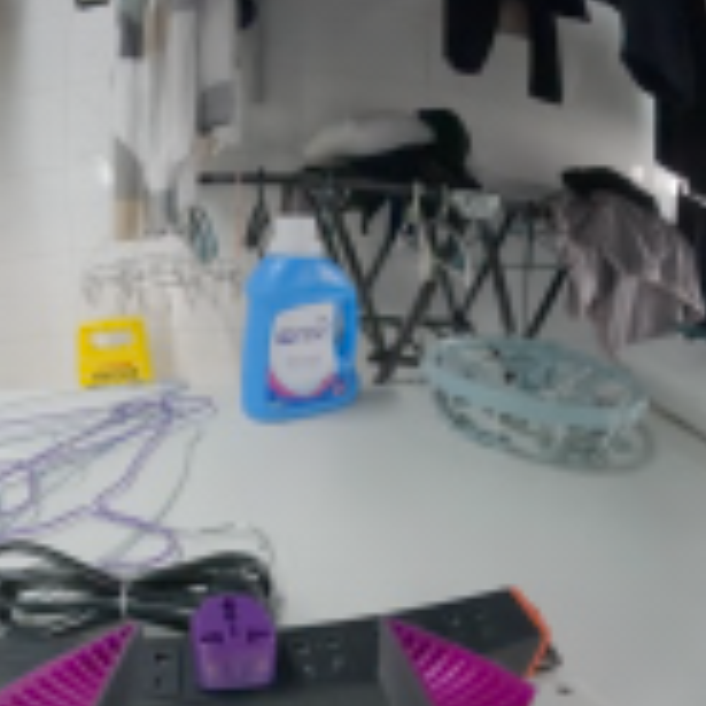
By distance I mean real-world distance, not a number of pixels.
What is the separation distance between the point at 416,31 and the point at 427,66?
5.67 inches

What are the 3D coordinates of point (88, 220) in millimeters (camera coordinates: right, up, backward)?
(-846, 475, -1471)

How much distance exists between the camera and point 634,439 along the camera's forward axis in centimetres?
62.2

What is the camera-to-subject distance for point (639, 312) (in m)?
1.296

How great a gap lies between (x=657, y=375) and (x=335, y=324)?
1.726 ft

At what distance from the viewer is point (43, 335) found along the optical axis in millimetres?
1544

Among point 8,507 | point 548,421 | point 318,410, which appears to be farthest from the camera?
point 318,410

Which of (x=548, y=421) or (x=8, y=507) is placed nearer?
(x=8, y=507)

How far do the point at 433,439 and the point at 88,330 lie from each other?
1225 millimetres

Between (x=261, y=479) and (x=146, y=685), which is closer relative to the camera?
(x=146, y=685)

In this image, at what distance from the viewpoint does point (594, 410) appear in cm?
49.6

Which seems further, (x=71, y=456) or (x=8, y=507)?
(x=71, y=456)

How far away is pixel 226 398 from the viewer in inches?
24.65

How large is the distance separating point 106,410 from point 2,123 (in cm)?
141.4

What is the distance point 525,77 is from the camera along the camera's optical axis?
1644 millimetres

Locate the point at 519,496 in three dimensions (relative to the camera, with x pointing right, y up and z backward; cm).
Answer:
(16.6, -13.2, -45.8)

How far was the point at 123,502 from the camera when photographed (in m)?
0.386

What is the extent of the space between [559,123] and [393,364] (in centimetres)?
130.7

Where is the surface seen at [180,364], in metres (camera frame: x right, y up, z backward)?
(-0.602, -0.030, -1.703)

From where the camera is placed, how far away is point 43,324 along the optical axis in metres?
1.528

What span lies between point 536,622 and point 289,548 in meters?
0.195

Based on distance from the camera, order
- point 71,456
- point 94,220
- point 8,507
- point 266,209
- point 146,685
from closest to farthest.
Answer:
point 146,685 < point 8,507 < point 71,456 < point 266,209 < point 94,220

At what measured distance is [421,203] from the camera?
1.200 m
